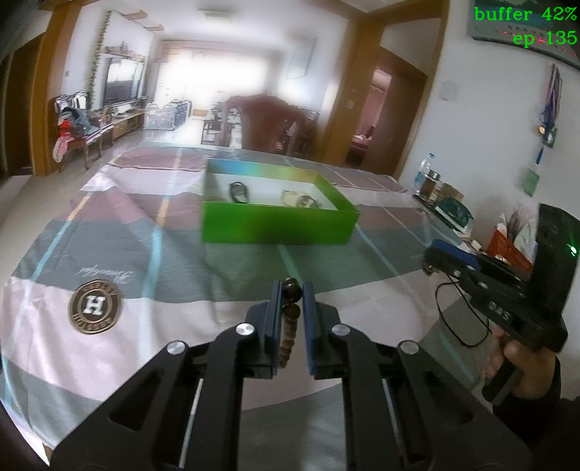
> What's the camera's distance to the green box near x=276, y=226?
0.355 m
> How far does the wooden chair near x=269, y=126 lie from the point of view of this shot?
1.068 m
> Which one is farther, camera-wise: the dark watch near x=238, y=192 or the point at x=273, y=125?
The point at x=273, y=125
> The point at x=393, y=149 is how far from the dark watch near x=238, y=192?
3.148 m
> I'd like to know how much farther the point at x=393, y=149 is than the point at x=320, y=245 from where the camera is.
2.471 m
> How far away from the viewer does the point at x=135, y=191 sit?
0.395 m
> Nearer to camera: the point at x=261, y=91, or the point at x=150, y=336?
The point at x=150, y=336
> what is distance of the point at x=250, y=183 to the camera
0.503 m
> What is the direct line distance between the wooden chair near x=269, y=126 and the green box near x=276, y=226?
0.907 m
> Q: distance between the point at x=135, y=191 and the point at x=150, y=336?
0.347 m
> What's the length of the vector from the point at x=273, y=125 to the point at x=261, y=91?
5.058 m
